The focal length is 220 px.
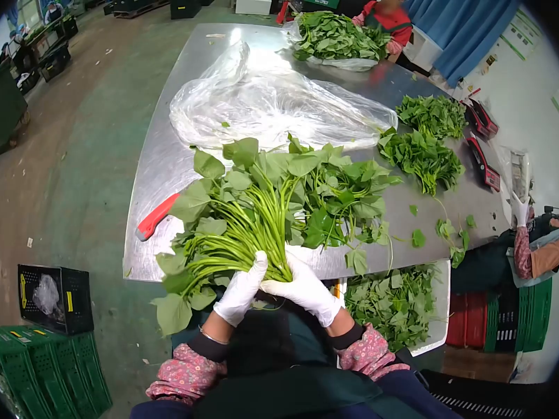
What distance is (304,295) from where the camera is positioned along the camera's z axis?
318 mm

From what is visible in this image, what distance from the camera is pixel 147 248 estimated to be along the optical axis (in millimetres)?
416

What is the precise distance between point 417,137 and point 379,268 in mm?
465

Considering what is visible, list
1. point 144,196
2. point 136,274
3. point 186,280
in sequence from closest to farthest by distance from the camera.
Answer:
point 186,280 → point 136,274 → point 144,196

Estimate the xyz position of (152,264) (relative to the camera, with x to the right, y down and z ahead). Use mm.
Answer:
(-280, 124, 406)

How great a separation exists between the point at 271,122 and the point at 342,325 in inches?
20.81

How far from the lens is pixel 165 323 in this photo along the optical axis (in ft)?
0.819

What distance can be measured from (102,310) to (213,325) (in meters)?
1.117

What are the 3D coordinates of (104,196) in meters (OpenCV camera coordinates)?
(-1.170, -0.091, 1.087)

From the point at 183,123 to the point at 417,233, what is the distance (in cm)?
74.8

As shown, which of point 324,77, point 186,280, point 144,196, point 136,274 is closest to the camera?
point 186,280

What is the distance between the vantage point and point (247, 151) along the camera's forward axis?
333mm

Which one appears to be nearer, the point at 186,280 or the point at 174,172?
the point at 186,280

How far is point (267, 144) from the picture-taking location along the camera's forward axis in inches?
22.21

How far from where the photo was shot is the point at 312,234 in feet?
1.529

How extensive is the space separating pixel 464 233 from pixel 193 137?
3.311ft

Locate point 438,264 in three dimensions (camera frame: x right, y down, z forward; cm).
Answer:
(76.1, 25.9, 78.8)

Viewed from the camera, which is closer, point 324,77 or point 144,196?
point 144,196

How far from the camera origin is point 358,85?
93.5 cm

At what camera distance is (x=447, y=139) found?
0.915m

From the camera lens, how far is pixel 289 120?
1.966ft

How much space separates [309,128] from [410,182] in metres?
0.421

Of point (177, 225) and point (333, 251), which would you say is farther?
point (333, 251)
